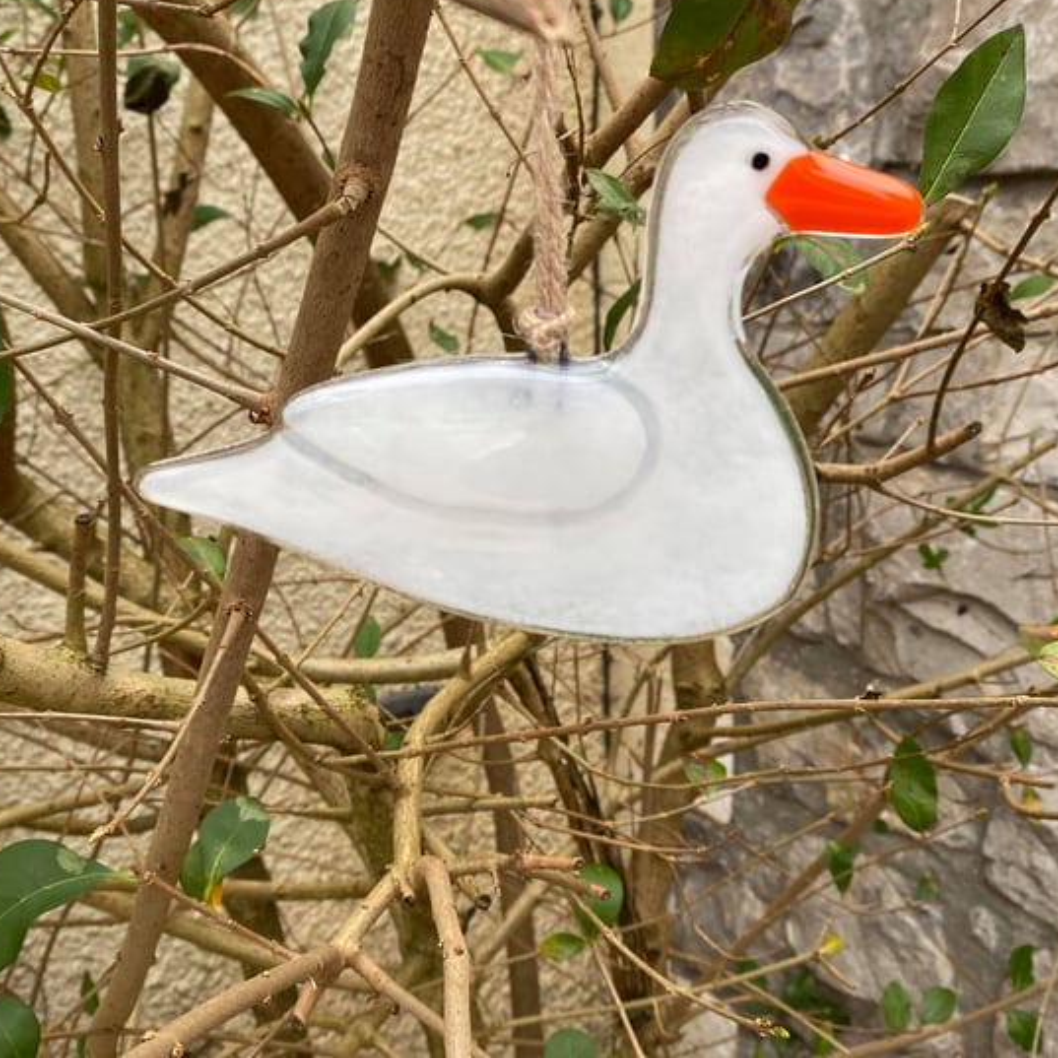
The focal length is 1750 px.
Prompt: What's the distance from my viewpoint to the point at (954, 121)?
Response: about 31.6 cm

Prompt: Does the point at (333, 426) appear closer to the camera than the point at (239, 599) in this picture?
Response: yes

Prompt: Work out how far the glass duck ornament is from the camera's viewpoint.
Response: about 27.6 cm

